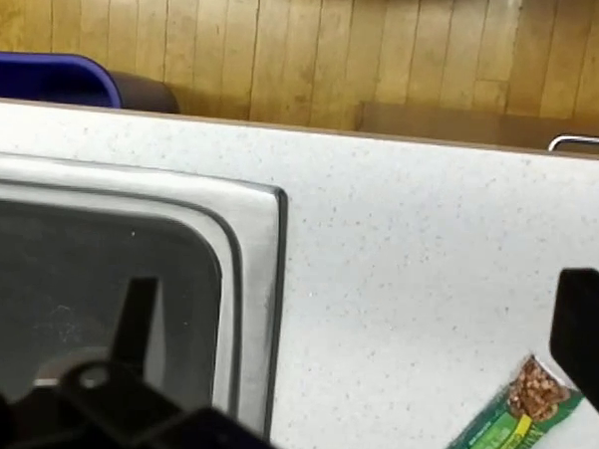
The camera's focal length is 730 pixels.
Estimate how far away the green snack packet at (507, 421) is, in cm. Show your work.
True span ≈ 4.2 cm
Edges: (488, 404), (532, 444)
Apparent span = √((532 - 488)² + (444 - 404)²) = 59 px
Distance from the camera = focal length · true span / apparent span = 730 · 4.2 / 59 = 52.0 cm
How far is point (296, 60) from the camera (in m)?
1.383
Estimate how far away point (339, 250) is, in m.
0.556
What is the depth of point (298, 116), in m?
1.409
